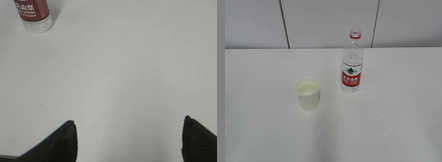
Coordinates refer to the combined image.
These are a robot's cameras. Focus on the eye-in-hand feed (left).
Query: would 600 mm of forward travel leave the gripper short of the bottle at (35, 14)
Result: No.
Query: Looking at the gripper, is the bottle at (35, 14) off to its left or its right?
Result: Left for the bottle at (35, 14).
